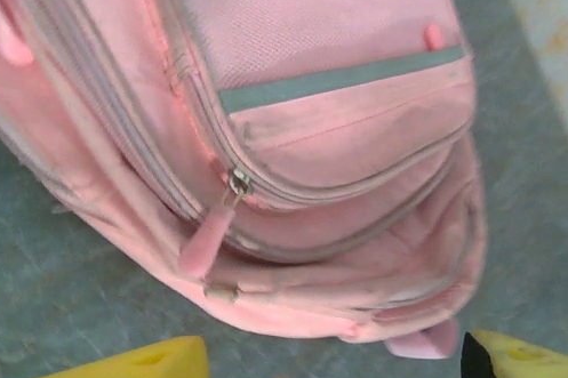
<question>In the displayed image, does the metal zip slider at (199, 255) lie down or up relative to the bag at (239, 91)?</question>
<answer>down</answer>
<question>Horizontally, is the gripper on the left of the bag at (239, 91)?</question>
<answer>no</answer>
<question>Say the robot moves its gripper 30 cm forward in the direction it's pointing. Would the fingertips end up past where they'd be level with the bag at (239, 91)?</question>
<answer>yes</answer>
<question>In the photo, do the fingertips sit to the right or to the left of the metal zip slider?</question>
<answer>right</answer>
